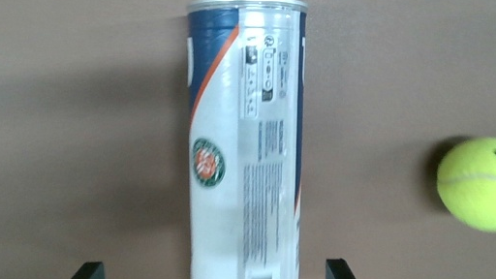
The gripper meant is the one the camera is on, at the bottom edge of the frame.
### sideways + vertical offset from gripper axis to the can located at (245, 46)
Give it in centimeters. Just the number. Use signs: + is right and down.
+1.4, -10.0

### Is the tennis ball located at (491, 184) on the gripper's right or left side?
right

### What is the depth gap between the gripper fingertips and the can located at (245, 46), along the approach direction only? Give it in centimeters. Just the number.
5.2

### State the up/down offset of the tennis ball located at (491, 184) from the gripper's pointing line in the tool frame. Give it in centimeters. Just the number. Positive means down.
-1.3

